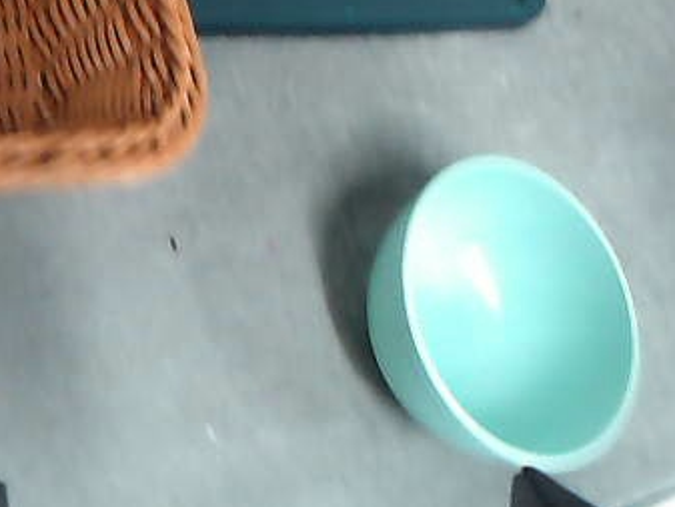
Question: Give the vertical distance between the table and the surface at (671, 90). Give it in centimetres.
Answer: 0.0 cm.

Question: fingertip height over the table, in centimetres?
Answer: 18.9 cm.

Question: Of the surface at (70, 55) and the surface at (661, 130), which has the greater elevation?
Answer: The surface at (70, 55).

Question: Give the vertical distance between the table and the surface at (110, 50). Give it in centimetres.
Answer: 3.8 cm.

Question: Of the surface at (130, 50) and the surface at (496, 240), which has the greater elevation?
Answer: The surface at (130, 50).

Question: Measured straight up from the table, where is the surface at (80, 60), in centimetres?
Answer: 2.4 cm.

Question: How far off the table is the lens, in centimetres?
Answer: 29.8 cm.

